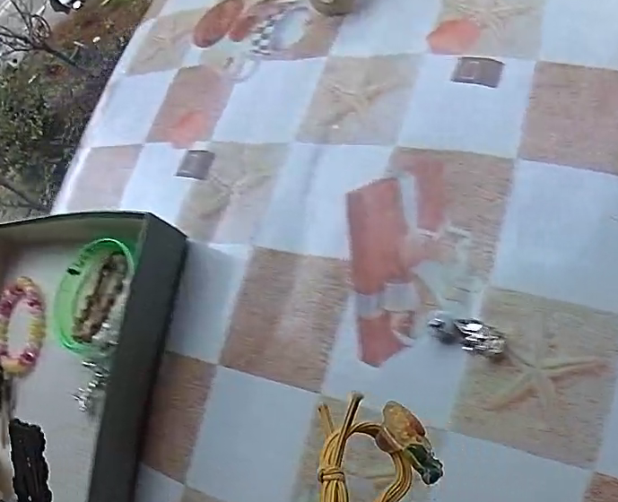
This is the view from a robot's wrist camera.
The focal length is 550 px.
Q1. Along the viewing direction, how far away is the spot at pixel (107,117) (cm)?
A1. Approximately 42.3 centimetres

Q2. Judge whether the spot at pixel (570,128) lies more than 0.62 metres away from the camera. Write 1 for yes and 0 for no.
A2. 0

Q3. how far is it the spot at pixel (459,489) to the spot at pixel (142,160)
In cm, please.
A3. Approximately 29.9 centimetres

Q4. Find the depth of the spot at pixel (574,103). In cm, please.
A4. Approximately 25.1 centimetres

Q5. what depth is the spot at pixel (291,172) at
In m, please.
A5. Approximately 0.313 metres

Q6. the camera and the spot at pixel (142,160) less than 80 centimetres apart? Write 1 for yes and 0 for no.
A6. 1

